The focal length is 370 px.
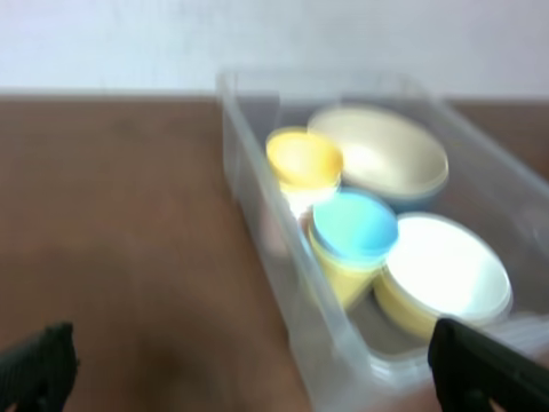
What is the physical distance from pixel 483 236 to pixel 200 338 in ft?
1.037

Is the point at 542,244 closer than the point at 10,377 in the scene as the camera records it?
No

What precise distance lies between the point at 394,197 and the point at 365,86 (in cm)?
18.9

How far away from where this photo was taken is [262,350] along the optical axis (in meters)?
0.339

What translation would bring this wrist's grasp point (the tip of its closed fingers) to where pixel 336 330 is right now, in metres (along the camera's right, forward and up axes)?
(0.045, 0.126, -0.039)

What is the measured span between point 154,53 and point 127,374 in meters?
0.503

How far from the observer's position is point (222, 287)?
0.382m

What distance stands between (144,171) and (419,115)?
1.200ft

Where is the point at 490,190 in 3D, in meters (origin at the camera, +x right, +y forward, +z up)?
(0.226, 0.408, 0.016)

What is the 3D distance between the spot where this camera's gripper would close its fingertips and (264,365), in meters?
0.259

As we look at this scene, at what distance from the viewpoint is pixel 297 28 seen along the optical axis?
643 mm

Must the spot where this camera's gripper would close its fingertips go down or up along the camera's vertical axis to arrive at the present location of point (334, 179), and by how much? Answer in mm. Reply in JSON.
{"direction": "up", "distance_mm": 58}

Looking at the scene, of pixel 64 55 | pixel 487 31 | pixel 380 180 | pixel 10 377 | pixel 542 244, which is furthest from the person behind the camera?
pixel 487 31

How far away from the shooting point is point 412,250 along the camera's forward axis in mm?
409

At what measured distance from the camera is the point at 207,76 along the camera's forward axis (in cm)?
65.5

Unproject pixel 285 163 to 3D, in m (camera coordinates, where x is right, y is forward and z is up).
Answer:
(0.009, 0.354, 0.040)

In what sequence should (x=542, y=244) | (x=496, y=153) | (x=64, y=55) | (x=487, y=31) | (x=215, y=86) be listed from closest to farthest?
(x=542, y=244) → (x=496, y=153) → (x=64, y=55) → (x=215, y=86) → (x=487, y=31)

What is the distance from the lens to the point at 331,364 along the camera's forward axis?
0.836 ft

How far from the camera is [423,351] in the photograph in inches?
14.20

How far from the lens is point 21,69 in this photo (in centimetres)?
56.1

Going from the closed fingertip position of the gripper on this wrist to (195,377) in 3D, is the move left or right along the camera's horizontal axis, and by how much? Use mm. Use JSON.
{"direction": "left", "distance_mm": 59}

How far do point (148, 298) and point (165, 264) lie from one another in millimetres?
43

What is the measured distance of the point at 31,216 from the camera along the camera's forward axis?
0.405 m

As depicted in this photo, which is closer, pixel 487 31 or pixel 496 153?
pixel 496 153

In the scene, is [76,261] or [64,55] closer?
[76,261]

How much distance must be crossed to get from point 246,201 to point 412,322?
204 mm

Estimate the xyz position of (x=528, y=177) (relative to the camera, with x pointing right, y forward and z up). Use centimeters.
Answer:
(24.4, 37.6, 2.7)
